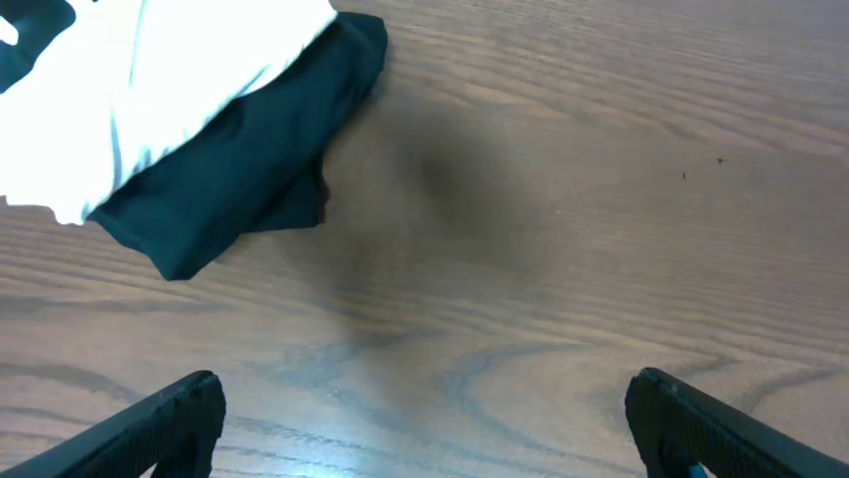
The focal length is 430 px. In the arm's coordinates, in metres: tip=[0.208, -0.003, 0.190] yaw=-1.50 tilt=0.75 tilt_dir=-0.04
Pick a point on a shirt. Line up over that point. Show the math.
Shirt: pixel (174, 67)
Going straight down, the gripper lands at: (393, 377)
Gap right in the image ≈ -0.111 m
Gap up in the image ≈ 0.137 m
Image right, in the arm's axes = (cos(yaw), sin(yaw)) = (cos(-1.50), sin(-1.50)) = (0.071, -0.997)
Image up, in the arm's axes = (-sin(yaw), cos(yaw)) = (0.997, 0.071)
Move = gap right × image right + gap up × image up = -0.111 × (0.071, -0.997) + 0.137 × (0.997, 0.071) = (0.129, 0.120) m
Target = tip + move = (0.208, -0.003) + (0.129, 0.120) = (0.337, 0.117) m
Distance to move = √(0.129² + 0.120²) = 0.176 m
Lined up before the move (within 0.02 m)? 0.176 ≥ 0.02, so no
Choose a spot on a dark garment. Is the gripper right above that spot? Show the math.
Dark garment: pixel (254, 174)
Going straight down, the gripper lands at: (393, 377)
Gap right in the image ≈ -0.084 m
Gap up in the image ≈ 0.107 m
Image right, in the arm's axes = (cos(yaw), sin(yaw)) = (cos(-1.50), sin(-1.50)) = (0.071, -0.997)
Image up, in the arm's axes = (-sin(yaw), cos(yaw)) = (0.997, 0.071)
Move = gap right × image right + gap up × image up = -0.084 × (0.071, -0.997) + 0.107 × (0.997, 0.071) = (0.101, 0.091) m
Target = tip + move = (0.208, -0.003) + (0.101, 0.091) = (0.309, 0.088) m
Distance to move = √(0.101² + 0.091²) = 0.136 m
Lined up (within 0.02 m)? 0.136 ≥ 0.02, so no
